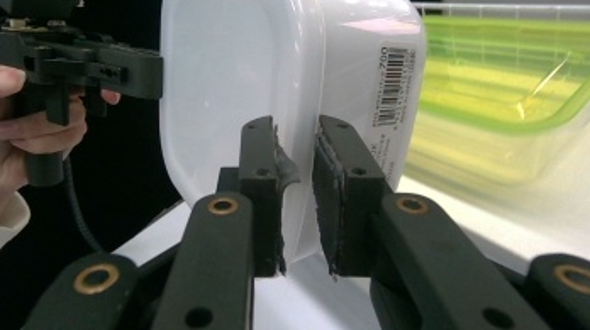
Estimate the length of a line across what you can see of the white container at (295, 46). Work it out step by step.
Actual size ≈ 12.6 cm
Edges: (165, 83), (410, 131)
Size in the image = sqrt((410 - 165)^2 + (131 - 83)^2) = 250 px
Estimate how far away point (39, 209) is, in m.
1.11
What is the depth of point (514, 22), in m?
0.25
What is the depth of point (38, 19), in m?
0.24
